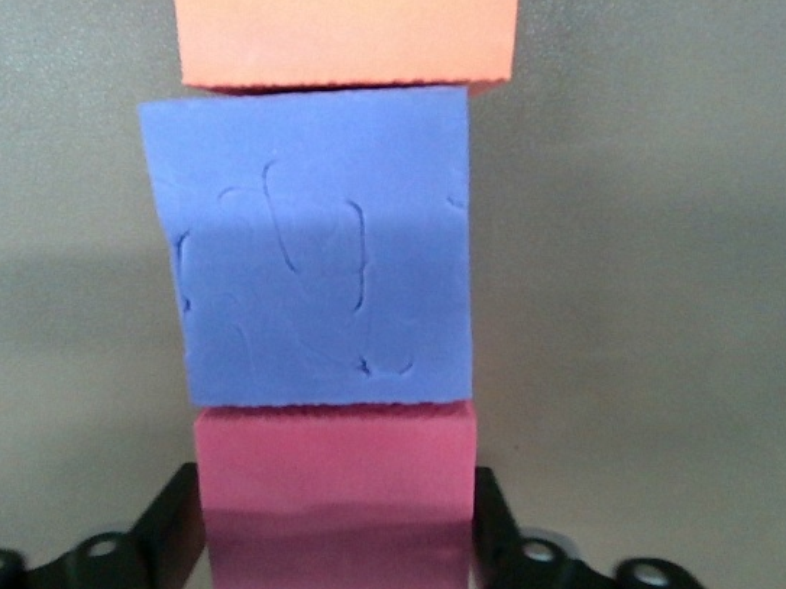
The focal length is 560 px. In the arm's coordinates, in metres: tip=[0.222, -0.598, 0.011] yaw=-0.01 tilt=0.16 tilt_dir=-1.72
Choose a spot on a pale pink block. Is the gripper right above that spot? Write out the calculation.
Pale pink block: pixel (340, 507)
Going straight down, the gripper lands at: (336, 504)
Offset right in the picture ≈ 0.004 m
Offset up in the picture ≈ 0.020 m
Picture right, in the arm's axes = (cos(yaw), sin(yaw)) = (cos(-0.01), sin(-0.01)) = (1.000, -0.010)
Picture up, in the arm's axes = (-sin(yaw), cos(yaw)) = (0.010, 1.000)
Move = offset right * picture right + offset up * picture up = 0.004 * (1.000, -0.010) + 0.020 * (0.010, 1.000) = (0.004, 0.020) m
Target = tip + move = (0.222, -0.598) + (0.004, 0.020) = (0.226, -0.578) m
Length of the move = sqrt(0.004^2 + 0.020^2) = 0.02040 m
Lined up (within 0.02 m)? 0.02040 >= 0.02, so no
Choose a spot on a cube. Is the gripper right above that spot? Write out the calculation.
Cube: pixel (314, 207)
Going straight down, the gripper lands at: (336, 504)
Offset right in the picture ≈ 0.002 m
Offset up in the picture ≈ 0.090 m
Picture right, in the arm's axes = (cos(yaw), sin(yaw)) = (cos(-0.01), sin(-0.01)) = (1.000, -0.010)
Picture up, in the arm's axes = (-sin(yaw), cos(yaw)) = (0.010, 1.000)
Move = offset right * picture right + offset up * picture up = 0.002 * (1.000, -0.010) + 0.090 * (0.010, 1.000) = (0.003, 0.090) m
Target = tip + move = (0.222, -0.598) + (0.003, 0.090) = (0.225, -0.508) m
Length of the move = sqrt(0.003^2 + 0.090^2) = 0.090 m
Lined up (within 0.02 m)? 0.090 >= 0.02, so no
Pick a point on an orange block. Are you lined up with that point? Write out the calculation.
Orange block: pixel (275, 12)
Going straight down, the gripper lands at: (336, 504)
Offset right in the picture ≈ -0.004 m
Offset up in the picture ≈ 0.125 m
Picture right, in the arm's axes = (cos(yaw), sin(yaw)) = (cos(-0.01), sin(-0.01)) = (1.000, -0.010)
Picture up, in the arm's axes = (-sin(yaw), cos(yaw)) = (0.010, 1.000)
Move = offset right * picture right + offset up * picture up = -0.004 * (1.000, -0.010) + 0.125 * (0.010, 1.000) = (-0.003, 0.125) m
Target = tip + move = (0.222, -0.598) + (-0.003, 0.125) = (0.219, -0.473) m
Length of the move = sqrt((-0.003)^2 + 0.125^2) = 0.125 m
Lined up (within 0.02 m)? 0.125 >= 0.02, so no
